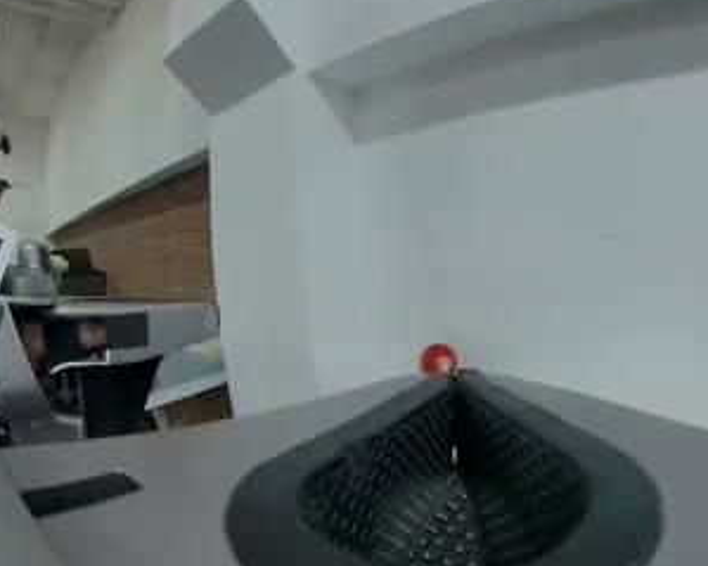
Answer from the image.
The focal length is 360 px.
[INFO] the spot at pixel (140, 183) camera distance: 1.732 metres
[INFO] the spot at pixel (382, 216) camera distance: 0.911 metres
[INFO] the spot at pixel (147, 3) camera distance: 1.686 metres
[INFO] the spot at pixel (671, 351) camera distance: 0.523 metres
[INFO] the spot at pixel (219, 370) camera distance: 1.387 metres
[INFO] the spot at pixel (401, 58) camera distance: 0.722 metres
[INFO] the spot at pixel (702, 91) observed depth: 0.388 metres
